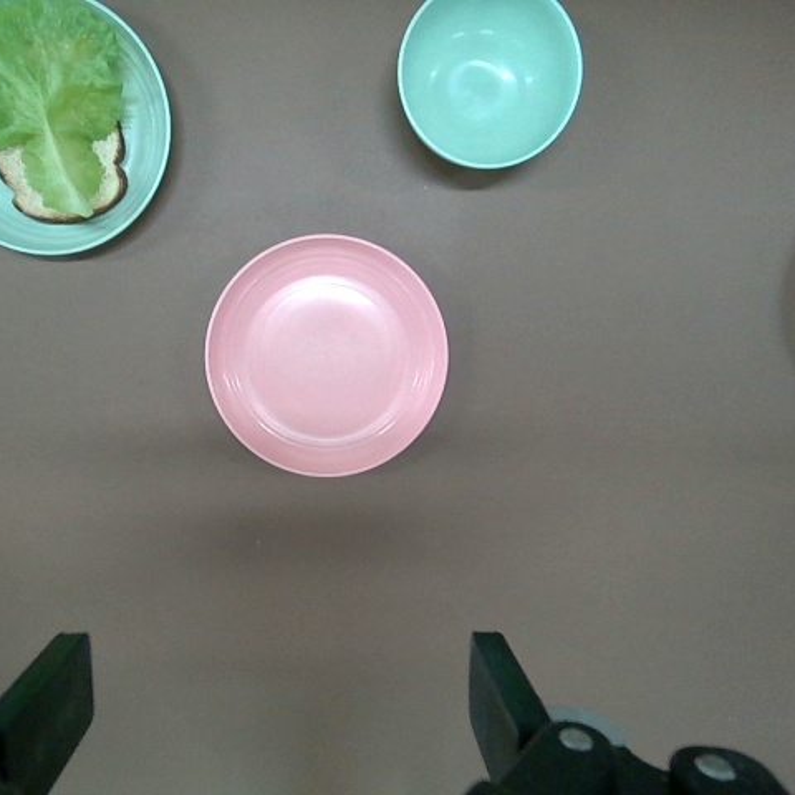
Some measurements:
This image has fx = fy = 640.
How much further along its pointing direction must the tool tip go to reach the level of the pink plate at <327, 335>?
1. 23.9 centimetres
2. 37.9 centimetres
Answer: 2
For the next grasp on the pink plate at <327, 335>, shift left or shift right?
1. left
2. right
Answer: 2
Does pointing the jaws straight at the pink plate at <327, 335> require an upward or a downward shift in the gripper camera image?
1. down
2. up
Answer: 2
